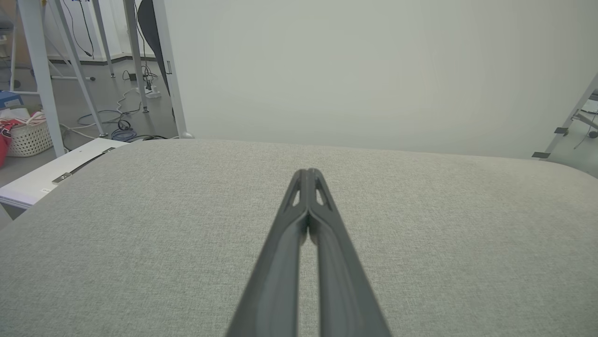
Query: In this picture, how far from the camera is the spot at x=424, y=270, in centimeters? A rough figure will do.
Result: Looks like 23 centimeters.
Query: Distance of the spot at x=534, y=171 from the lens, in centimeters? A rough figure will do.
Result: The camera is 45 centimeters from the spot at x=534, y=171.
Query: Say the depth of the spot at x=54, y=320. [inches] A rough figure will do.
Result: Roughly 7 inches from the viewpoint.
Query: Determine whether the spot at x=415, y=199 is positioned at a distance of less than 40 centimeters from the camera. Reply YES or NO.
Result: YES
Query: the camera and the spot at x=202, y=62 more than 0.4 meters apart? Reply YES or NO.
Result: YES
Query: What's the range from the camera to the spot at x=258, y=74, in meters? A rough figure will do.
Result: The spot at x=258, y=74 sits about 0.62 meters away.
